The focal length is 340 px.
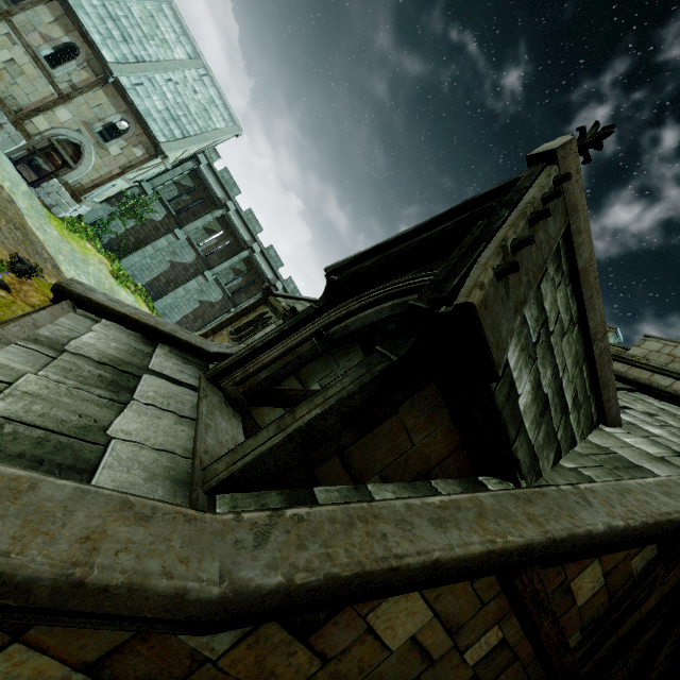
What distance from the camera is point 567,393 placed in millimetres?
4727

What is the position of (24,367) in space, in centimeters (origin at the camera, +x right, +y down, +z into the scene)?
(-270, 23, 291)

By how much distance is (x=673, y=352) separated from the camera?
398 inches

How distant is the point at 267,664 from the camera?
229 centimetres

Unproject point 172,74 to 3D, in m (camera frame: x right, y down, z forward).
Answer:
(-10.87, -17.23, 22.09)

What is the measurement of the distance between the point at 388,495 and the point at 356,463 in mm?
390

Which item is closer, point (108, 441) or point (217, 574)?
point (217, 574)

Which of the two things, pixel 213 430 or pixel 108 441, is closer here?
pixel 108 441

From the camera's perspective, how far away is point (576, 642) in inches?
156

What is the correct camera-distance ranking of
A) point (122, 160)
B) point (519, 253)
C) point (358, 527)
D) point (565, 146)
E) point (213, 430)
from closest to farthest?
point (358, 527), point (519, 253), point (213, 430), point (565, 146), point (122, 160)

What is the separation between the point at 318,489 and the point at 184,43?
3102cm

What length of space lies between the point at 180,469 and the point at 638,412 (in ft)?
30.5

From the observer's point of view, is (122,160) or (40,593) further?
(122,160)

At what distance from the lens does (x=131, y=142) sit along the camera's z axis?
67.7ft

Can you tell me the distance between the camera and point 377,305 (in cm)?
483

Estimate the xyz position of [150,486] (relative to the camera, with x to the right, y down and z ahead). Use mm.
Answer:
(-1353, 1042, 2426)

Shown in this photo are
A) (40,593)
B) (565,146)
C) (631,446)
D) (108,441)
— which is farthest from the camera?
(631,446)

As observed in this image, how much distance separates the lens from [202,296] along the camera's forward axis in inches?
1124

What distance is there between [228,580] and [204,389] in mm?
2856

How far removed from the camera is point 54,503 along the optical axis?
1.69 meters

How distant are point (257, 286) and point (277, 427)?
93.8ft

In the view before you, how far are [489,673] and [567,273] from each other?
4853mm

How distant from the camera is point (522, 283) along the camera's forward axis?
3.32 metres
